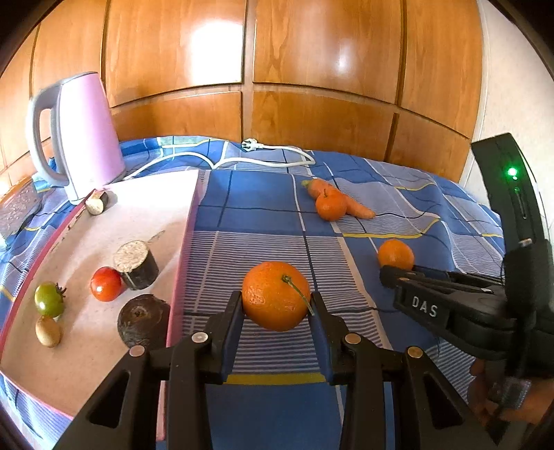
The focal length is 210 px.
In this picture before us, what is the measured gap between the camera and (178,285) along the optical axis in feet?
0.414

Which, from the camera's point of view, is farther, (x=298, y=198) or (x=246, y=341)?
(x=298, y=198)

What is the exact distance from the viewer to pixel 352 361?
6.6cm

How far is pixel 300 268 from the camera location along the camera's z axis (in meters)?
0.188

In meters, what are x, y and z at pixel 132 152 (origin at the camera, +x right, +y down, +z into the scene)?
(-0.354, -0.220, 0.405)

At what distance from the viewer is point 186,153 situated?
40.8 centimetres

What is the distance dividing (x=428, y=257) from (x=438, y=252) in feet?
0.079

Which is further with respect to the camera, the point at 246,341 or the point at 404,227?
the point at 404,227

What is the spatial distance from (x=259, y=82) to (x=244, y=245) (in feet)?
1.297

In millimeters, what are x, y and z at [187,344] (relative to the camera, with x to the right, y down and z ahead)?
(-34, 40, 70)

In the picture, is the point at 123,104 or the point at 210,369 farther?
the point at 123,104

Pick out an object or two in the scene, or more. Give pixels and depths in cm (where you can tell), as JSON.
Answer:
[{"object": "pink-edged board", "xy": [145, 215], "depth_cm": 23.1}, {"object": "pink kettle", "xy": [87, 132]}]

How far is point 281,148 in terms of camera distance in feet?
1.393

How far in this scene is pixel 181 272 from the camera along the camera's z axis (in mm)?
142

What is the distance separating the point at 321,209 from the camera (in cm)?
24.4

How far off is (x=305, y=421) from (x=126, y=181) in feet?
1.134

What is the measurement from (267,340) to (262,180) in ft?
0.786

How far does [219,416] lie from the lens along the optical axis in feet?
0.281
